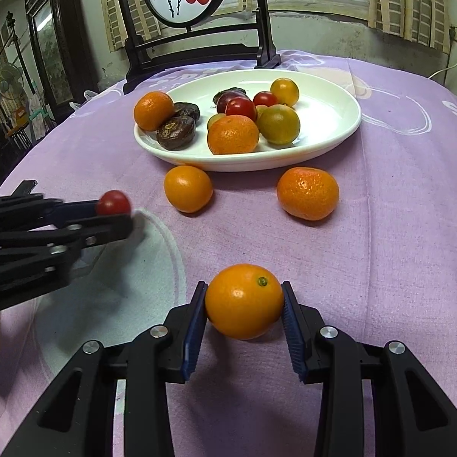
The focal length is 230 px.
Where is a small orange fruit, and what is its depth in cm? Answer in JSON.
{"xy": [244, 300], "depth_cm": 9.4}
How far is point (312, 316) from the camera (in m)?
0.088
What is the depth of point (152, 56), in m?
0.988
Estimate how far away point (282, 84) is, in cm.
23.8
